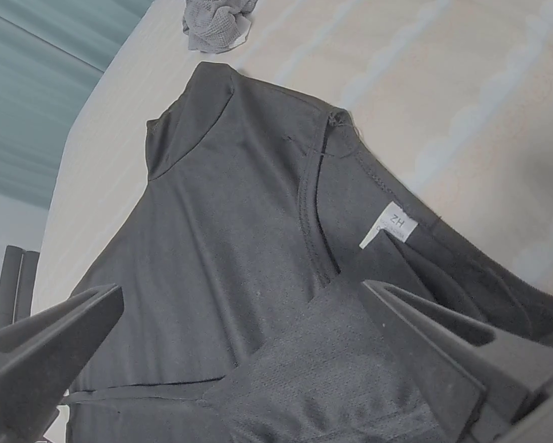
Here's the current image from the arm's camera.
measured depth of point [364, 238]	15.5 cm
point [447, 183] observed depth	13.2 cm
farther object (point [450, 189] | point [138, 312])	Point [138, 312]
